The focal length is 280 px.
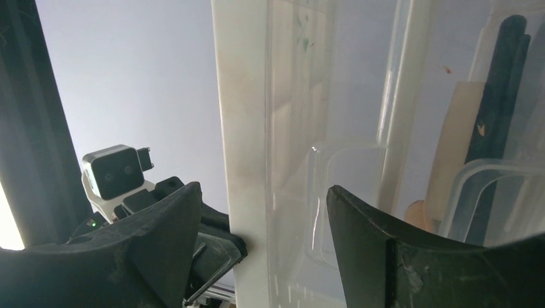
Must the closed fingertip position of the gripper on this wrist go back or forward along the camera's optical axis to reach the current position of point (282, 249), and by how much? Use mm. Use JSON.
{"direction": "forward", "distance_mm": 52}

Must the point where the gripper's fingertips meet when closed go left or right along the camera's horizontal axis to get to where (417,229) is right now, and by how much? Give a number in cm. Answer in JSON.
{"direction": "right", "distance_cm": 4.9}

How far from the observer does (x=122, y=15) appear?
1.998 ft

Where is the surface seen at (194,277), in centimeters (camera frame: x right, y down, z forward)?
(-5.7, 9.2, 21.1)

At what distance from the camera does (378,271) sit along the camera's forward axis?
8.3 cm

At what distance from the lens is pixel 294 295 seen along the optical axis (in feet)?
0.721

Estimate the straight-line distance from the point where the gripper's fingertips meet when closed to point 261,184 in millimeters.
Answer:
12

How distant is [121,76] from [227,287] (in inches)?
22.73

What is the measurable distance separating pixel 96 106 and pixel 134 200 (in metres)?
0.616

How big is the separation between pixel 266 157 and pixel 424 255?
10.5cm

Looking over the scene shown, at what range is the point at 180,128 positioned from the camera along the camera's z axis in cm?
66.4

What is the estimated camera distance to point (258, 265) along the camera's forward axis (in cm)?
18.6

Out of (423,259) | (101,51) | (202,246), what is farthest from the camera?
(101,51)

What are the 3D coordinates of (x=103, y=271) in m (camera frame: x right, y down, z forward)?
(-0.037, 0.025, 0.061)

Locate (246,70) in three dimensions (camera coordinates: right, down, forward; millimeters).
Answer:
(-11, -44, 141)

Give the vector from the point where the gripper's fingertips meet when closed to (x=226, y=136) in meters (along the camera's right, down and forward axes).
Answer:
(-0.021, -0.029, 0.006)

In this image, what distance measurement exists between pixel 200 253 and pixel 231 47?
0.475 ft

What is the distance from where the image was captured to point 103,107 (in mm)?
711

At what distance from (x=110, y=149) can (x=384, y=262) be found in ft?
0.834

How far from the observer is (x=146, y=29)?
1.977ft

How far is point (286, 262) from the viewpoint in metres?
0.212

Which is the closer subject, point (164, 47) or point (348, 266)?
point (348, 266)

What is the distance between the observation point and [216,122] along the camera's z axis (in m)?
0.632

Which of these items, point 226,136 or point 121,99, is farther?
point 121,99

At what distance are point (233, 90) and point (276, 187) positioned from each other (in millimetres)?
68

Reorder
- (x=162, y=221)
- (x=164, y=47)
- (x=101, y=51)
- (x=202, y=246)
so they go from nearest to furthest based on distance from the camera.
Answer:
1. (x=162, y=221)
2. (x=202, y=246)
3. (x=164, y=47)
4. (x=101, y=51)

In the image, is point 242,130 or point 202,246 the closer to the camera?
point 242,130
